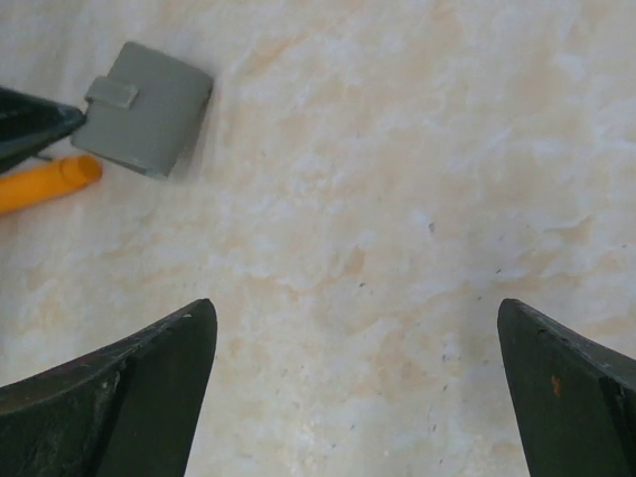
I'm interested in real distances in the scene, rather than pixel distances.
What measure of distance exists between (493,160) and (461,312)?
3.91 inches

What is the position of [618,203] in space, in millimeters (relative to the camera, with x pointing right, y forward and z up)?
(171, 257, 20)

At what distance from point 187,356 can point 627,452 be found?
3.89 inches

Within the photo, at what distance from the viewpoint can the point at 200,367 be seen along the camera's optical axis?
5.40 inches

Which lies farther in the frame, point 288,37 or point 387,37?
point 288,37

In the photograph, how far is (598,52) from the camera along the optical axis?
0.926ft

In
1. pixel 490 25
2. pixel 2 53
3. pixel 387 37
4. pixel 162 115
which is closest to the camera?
pixel 490 25

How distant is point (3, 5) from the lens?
2.249ft

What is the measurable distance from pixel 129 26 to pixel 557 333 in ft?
1.812

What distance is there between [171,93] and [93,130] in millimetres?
66

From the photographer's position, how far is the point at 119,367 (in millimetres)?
95

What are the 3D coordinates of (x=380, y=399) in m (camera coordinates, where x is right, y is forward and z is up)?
(0.040, 0.301, -0.101)

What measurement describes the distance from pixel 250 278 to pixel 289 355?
68 millimetres

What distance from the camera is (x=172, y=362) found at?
117mm

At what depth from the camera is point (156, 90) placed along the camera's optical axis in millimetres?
407

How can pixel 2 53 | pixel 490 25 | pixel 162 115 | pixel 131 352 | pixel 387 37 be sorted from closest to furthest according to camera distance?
pixel 131 352, pixel 490 25, pixel 387 37, pixel 162 115, pixel 2 53

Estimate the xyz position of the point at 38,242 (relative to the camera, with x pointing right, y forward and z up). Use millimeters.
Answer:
(-279, 517, -4)

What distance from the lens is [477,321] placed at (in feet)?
0.924

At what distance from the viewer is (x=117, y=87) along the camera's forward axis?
1.315 ft

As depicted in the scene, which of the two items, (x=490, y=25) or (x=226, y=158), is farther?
(x=226, y=158)

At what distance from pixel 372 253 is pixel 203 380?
203 mm

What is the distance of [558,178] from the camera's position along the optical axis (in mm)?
277

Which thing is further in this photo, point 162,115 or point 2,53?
point 2,53
